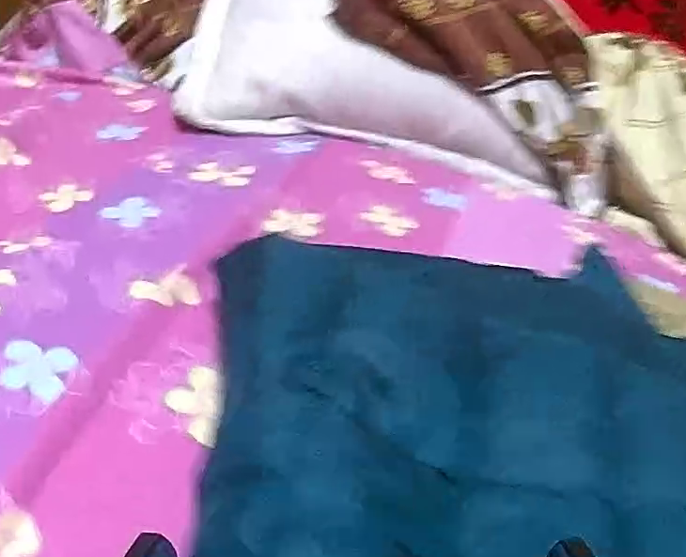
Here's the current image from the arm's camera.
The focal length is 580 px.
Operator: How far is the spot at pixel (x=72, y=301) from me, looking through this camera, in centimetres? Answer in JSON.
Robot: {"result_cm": 27.4}
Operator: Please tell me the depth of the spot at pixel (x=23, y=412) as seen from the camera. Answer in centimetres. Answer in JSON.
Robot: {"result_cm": 20.8}
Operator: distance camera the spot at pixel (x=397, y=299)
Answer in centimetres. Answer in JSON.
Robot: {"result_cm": 23.4}
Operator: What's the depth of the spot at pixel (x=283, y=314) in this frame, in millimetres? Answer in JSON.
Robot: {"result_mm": 204}
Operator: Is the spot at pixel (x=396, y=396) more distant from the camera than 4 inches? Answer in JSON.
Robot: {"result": true}
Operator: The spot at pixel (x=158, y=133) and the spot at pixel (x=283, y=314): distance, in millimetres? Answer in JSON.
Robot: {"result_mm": 346}
